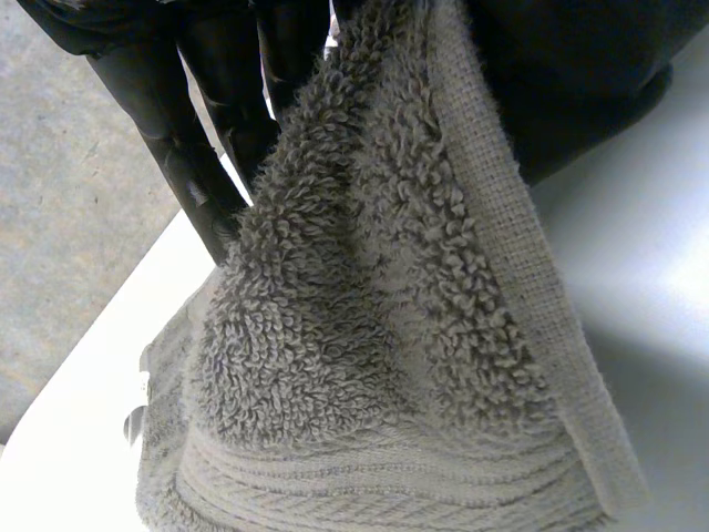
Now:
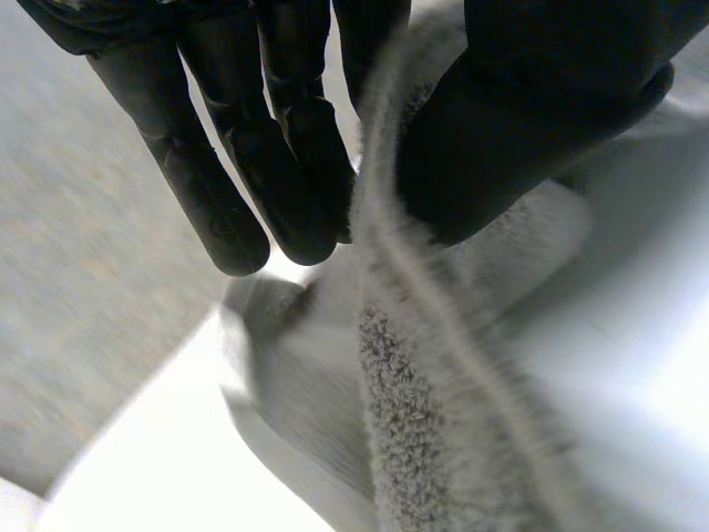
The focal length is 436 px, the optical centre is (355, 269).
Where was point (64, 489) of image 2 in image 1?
[19, 434]
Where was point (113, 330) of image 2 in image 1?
[40, 295]
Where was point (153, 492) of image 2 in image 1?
[89, 425]
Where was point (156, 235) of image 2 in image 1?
[65, 203]
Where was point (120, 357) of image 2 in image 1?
[51, 318]
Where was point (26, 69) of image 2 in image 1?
out of view
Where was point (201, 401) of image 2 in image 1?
[125, 348]
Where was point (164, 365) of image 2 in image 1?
[96, 320]
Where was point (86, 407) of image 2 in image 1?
[28, 365]
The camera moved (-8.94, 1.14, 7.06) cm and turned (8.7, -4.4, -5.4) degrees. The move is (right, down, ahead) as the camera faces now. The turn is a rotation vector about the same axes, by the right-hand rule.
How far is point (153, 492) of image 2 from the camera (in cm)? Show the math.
In image 1: (89, 425)
Lens distortion: small
Corrected for the turn = (89, 425) rotated by (-8.7, 4.4, 5.4) degrees = (101, 470)
Shift in x = 101 - 153 = -52 px
Pixels from centre = 101 - 355 = -254 px
Depth = (focal length × move right - pixels from centre × move ahead) / shift = (436 × (-8.94) - (-254) × 7.06) / (-52) = (-3897.84 - (-1793.24)) / (-52) = -2104.6 / (-52) = 40.5 cm
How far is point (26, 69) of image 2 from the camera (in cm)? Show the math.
In image 1: out of view, so can't triangulate
Estimated depth ≈ 49.7 cm
